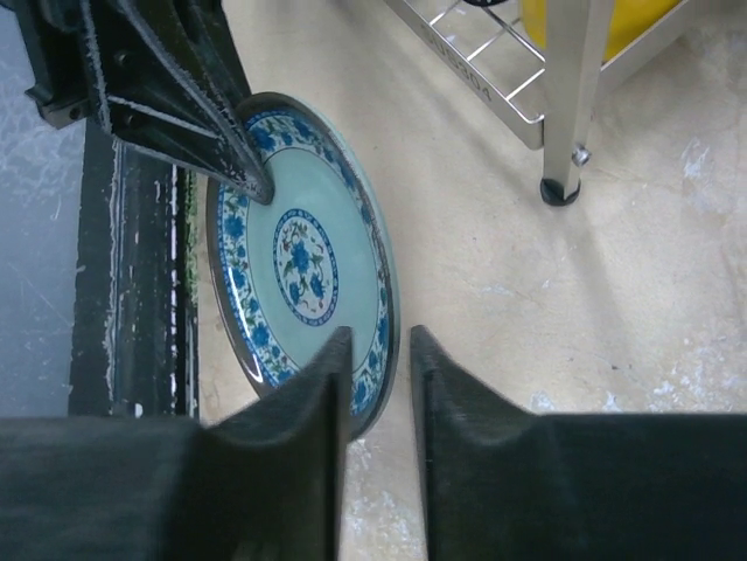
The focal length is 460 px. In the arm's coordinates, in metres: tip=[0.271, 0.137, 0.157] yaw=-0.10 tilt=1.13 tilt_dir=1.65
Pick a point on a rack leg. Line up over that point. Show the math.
Rack leg: pixel (577, 22)
Spot straight below the gripper: (383, 336)
Gap right in the picture ≈ 0.068 m
Gap up in the picture ≈ 0.092 m
Picture right, in the arm's axes = (cos(yaw), sin(yaw)) = (cos(-0.10), sin(-0.10)) = (0.995, -0.100)
Picture up, in the arm's axes = (-sin(yaw), cos(yaw)) = (0.100, 0.995)
Move = gap right · picture right + gap up · picture up = 0.068 · (0.995, -0.100) + 0.092 · (0.100, 0.995) = (0.077, 0.085) m
Goal = tip + move = (0.271, 0.137) + (0.077, 0.085) = (0.348, 0.222) m
Length of the move = √(0.077² + 0.085²) = 0.115 m
Already lined up (within 0.02 m)? 0.115 ≥ 0.02, so no
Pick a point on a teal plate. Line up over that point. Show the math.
Teal plate: pixel (301, 263)
Spot straight below the gripper: (383, 336)
Gap right in the picture ≈ -0.052 m
Gap up in the picture ≈ 0.038 m
Picture right, in the arm's axes = (cos(yaw), sin(yaw)) = (cos(-0.10), sin(-0.10)) = (0.995, -0.100)
Picture up, in the arm's axes = (-sin(yaw), cos(yaw)) = (0.100, 0.995)
Move = gap right · picture right + gap up · picture up = -0.052 · (0.995, -0.100) + 0.038 · (0.100, 0.995) = (-0.048, 0.043) m
Goal = tip + move = (0.271, 0.137) + (-0.048, 0.043) = (0.223, 0.180) m
Length of the move = √((-0.048)² + 0.043²) = 0.064 m
Already lined up (within 0.02 m)? 0.064 ≥ 0.02, so no
